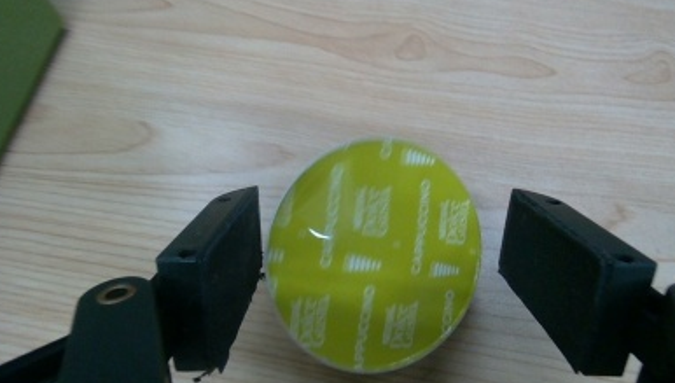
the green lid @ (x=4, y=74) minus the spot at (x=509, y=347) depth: 21 mm.
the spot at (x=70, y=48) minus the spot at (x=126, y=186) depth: 25 mm.
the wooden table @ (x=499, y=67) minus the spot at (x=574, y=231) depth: 82 mm.
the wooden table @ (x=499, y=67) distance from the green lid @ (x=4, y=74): 181 mm.
